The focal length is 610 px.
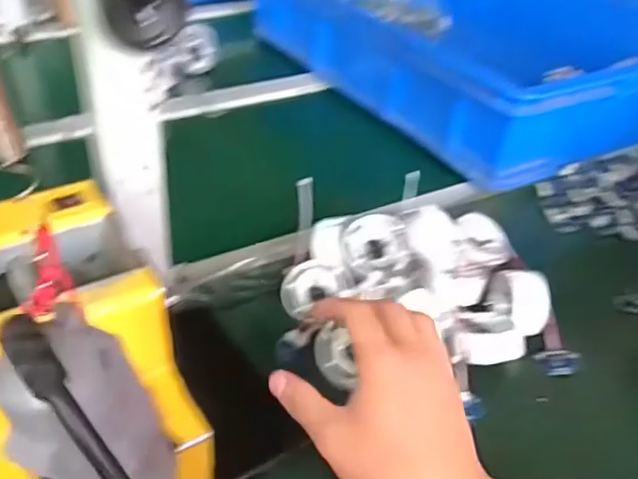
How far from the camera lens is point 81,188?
395 mm

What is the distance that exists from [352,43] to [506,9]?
0.963ft

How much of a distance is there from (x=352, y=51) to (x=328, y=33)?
0.142 feet

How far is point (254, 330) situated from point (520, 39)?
75.4 cm

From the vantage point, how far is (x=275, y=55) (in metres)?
1.037

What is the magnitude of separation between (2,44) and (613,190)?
897mm

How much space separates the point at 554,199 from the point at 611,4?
0.469m

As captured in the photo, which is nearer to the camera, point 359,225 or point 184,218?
point 359,225

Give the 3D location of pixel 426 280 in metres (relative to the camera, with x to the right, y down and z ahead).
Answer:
(0.091, 0.037, 0.533)

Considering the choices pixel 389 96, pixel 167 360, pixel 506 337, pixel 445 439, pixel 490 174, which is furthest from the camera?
pixel 389 96

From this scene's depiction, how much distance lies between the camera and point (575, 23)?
39.33 inches

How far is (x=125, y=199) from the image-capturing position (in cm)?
44.9

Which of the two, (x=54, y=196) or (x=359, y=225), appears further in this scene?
(x=359, y=225)

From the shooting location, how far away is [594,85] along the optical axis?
0.668 m

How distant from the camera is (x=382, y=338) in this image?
13.89 inches

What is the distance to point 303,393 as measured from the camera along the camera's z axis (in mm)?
353

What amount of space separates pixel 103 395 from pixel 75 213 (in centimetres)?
24.2

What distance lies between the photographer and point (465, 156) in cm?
72.8

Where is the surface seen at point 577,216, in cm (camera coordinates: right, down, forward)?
(27.4, -2.2, 67.8)

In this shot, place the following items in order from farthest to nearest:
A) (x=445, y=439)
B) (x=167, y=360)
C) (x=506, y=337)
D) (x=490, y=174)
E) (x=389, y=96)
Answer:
(x=389, y=96) → (x=490, y=174) → (x=506, y=337) → (x=167, y=360) → (x=445, y=439)

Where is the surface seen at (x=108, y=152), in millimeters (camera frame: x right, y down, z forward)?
(-149, -61, 426)

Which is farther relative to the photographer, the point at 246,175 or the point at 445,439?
the point at 246,175

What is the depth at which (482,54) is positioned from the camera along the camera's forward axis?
1046 mm
